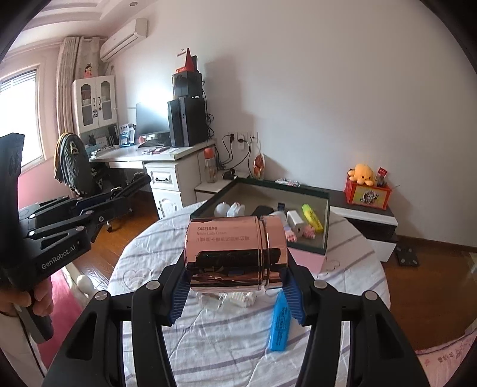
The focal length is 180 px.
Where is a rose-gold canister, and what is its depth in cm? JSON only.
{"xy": [242, 253], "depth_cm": 8.9}
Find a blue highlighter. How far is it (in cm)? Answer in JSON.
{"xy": [280, 323], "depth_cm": 21.0}
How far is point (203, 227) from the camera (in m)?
0.10
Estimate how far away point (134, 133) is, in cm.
180.8
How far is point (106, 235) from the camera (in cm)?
153.8
